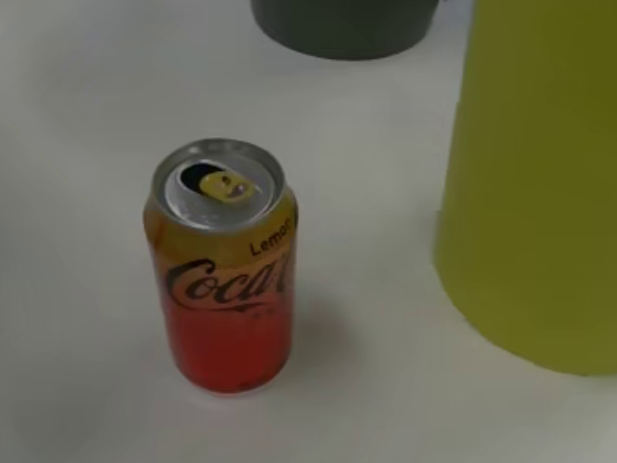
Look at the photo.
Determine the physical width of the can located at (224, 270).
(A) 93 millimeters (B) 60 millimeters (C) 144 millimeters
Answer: (B) 60 millimeters
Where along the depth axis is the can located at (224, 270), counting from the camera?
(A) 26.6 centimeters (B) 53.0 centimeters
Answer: (A) 26.6 centimeters
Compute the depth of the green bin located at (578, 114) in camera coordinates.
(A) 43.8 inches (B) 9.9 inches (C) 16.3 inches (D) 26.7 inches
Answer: (B) 9.9 inches
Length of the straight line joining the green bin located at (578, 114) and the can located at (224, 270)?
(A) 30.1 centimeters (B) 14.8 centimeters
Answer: (B) 14.8 centimeters
